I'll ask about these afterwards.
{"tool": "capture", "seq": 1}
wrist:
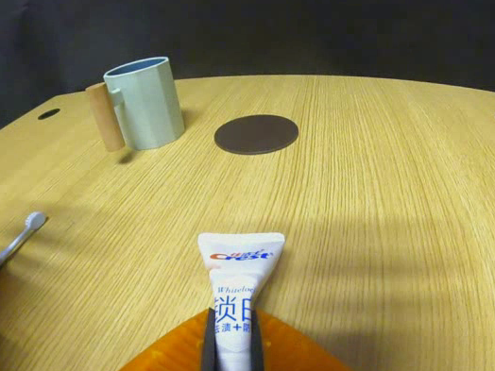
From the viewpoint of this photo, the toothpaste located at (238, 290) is 14.4 cm away.
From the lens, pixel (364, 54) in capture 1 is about 41.6 cm away.
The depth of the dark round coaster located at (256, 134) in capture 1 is 31.7 cm.
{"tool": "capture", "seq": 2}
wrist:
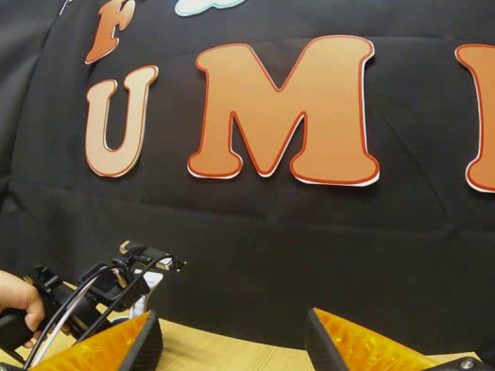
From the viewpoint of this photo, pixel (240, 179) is 54.1 cm away.
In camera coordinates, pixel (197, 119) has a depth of 58.6 cm.
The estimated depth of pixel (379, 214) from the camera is 44.0 cm.
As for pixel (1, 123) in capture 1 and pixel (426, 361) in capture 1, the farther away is pixel (1, 123) in capture 1.
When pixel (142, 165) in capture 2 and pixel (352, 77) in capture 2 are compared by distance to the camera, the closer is pixel (352, 77) in capture 2.
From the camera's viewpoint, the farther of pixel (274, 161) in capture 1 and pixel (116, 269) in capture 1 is pixel (274, 161) in capture 1.
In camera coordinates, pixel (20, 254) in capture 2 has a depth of 72.3 cm.
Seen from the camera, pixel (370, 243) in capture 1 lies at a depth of 18.3 cm.
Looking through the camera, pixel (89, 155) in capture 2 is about 73.7 cm away.
